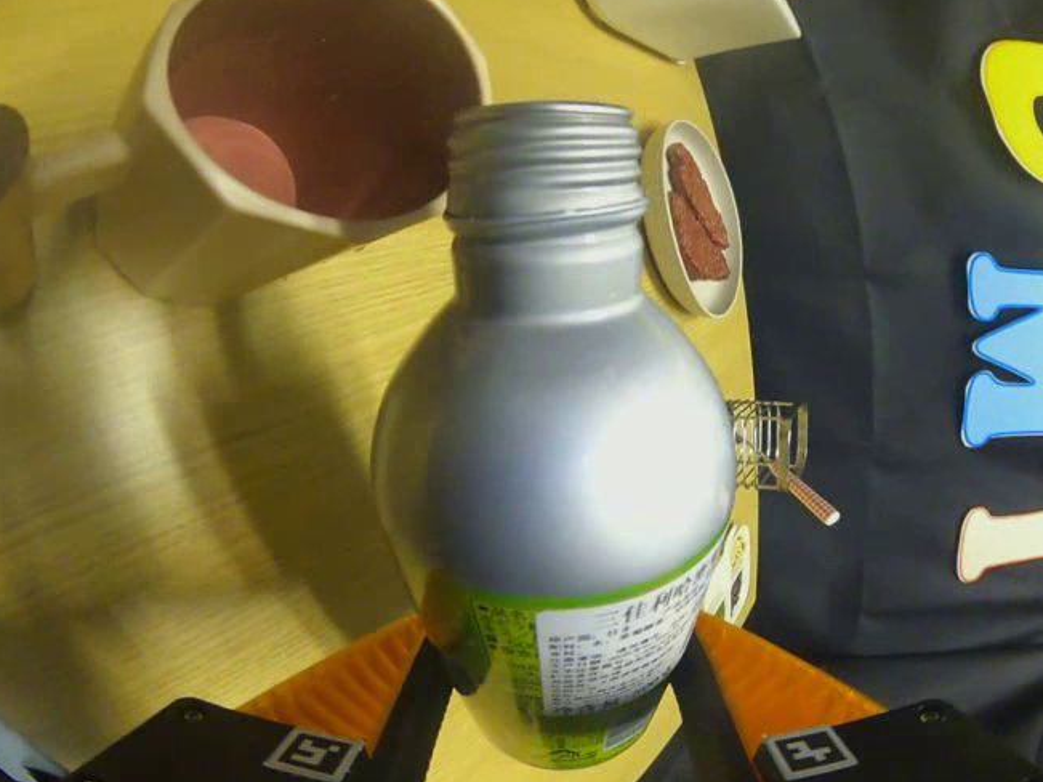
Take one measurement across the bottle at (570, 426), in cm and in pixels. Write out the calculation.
Physical size ≈ 6.1 cm
Endpoints: (375, 491), (715, 378)
Apparent size = √((715 - 375)² + (491 - 378)²) = 358 px
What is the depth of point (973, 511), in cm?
69.4
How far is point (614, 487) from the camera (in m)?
0.073
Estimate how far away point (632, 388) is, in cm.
7.5
